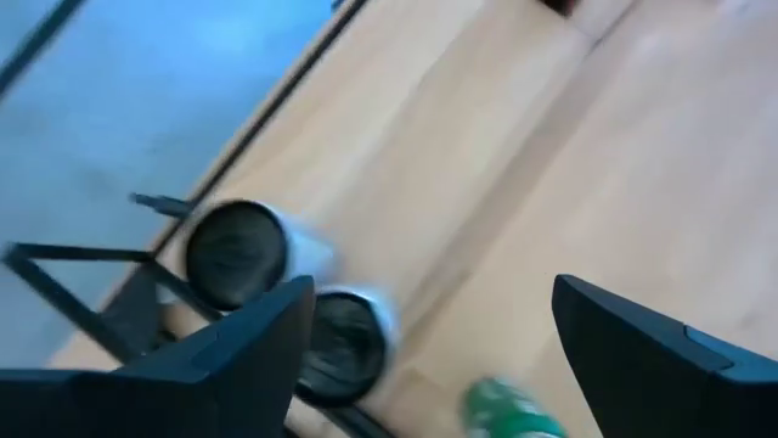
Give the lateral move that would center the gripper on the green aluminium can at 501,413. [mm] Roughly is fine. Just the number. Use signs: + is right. +68
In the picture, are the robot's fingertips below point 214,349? no
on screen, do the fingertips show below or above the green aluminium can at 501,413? above
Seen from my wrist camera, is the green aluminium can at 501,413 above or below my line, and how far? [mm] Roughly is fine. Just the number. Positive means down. +170
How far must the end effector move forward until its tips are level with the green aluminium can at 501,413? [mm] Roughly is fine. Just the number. 122
